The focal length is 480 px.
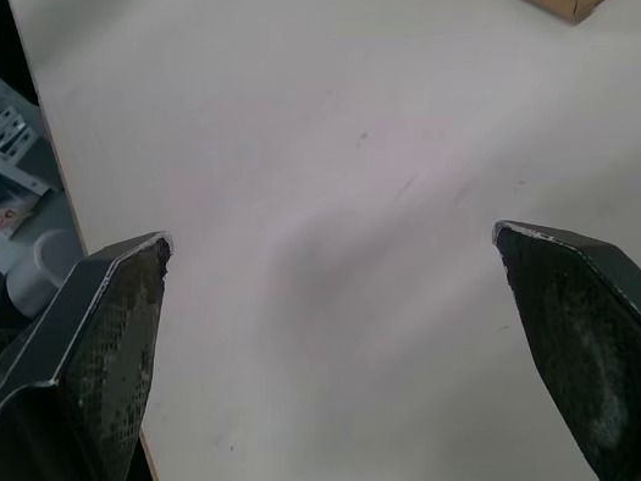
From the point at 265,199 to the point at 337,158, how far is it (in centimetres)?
3.0

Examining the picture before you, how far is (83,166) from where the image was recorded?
22.5 cm

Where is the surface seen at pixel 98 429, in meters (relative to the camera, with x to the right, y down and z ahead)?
(-0.030, 0.025, 0.063)

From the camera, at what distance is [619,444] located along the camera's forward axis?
70 millimetres

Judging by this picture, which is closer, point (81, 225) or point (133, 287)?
point (133, 287)

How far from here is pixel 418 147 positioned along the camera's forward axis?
162mm

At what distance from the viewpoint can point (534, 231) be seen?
3.51 inches

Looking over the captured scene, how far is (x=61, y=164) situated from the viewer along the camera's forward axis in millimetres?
232

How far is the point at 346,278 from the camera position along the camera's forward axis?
0.491ft

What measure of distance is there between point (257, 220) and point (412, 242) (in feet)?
0.185

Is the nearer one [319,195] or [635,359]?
[635,359]

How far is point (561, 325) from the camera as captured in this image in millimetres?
81

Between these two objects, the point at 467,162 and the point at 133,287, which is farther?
the point at 467,162

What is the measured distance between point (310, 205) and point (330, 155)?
0.021 m

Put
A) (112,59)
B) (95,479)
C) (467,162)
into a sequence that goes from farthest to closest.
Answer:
(112,59) → (467,162) → (95,479)

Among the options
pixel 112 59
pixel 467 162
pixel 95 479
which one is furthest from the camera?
pixel 112 59

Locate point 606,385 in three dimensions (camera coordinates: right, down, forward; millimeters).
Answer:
(41, 21, 71)

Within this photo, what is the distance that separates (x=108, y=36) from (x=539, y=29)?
231mm

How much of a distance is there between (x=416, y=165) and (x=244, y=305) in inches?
2.89

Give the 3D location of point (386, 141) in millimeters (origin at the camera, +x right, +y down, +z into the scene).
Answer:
(23, -35, 168)

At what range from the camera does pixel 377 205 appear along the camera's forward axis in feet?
0.520

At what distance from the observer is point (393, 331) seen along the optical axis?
0.136m

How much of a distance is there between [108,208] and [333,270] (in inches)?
4.54
